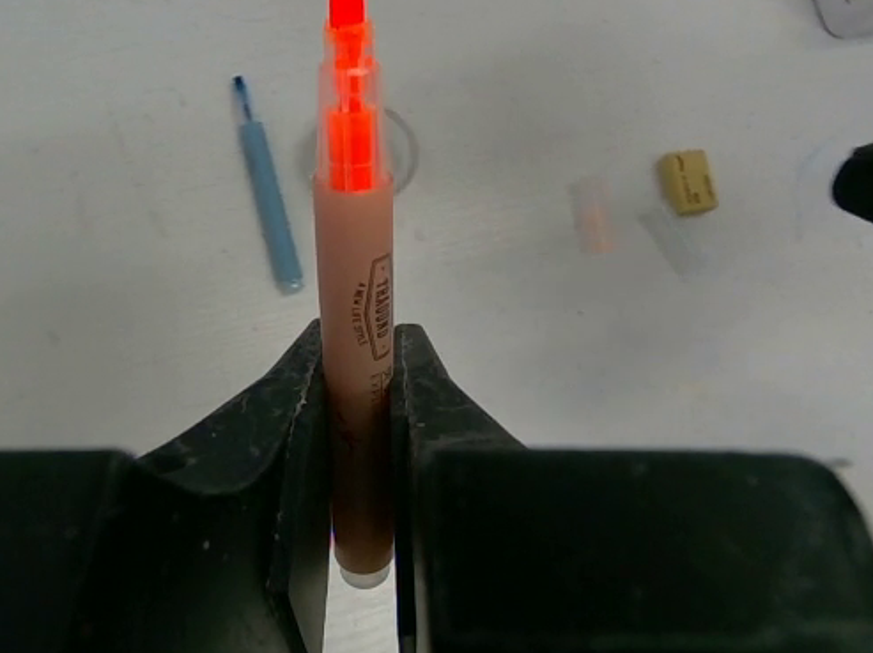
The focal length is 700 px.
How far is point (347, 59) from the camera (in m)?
0.084
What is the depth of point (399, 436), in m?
0.088
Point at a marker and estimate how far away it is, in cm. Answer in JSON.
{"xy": [355, 169], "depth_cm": 8.9}
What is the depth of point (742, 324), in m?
0.362
